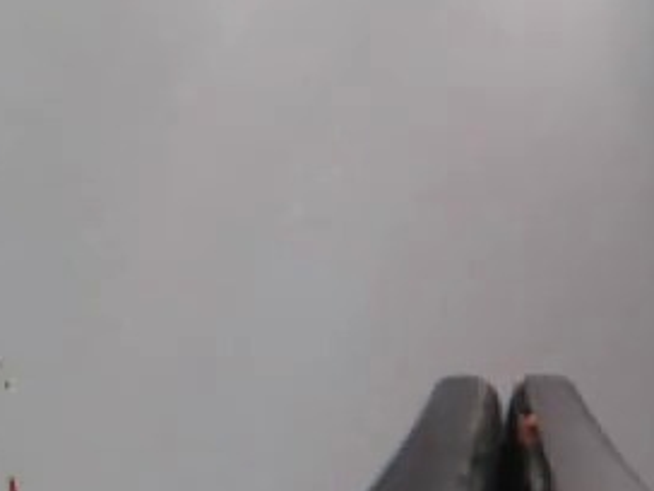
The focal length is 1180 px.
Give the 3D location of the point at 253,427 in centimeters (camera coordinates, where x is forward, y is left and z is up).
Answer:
(71.5, 4.2, -10.6)

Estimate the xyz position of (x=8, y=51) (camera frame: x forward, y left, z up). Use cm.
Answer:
(68.6, 17.5, 10.8)

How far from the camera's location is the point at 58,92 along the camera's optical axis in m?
0.69

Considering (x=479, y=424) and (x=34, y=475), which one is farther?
(x=34, y=475)

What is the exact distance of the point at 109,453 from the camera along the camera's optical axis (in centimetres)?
71.3

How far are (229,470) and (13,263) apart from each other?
0.561 feet

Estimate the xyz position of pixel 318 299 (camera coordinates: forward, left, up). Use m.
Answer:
(0.709, 0.005, -0.032)

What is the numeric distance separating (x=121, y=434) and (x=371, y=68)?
256 mm

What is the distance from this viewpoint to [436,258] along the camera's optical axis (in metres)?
0.71

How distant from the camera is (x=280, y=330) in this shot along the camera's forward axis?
71.0cm

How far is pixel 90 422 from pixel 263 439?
98 millimetres

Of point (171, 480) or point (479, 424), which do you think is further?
point (171, 480)

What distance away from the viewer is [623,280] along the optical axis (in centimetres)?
71.0

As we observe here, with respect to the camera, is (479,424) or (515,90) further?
(515,90)

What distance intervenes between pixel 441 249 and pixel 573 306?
0.292 ft

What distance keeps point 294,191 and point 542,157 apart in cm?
15.0

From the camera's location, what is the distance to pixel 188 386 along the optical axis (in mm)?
711

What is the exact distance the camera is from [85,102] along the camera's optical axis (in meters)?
0.69

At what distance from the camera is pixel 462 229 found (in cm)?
70.7

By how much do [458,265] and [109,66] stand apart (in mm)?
231

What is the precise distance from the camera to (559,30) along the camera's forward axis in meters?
0.70
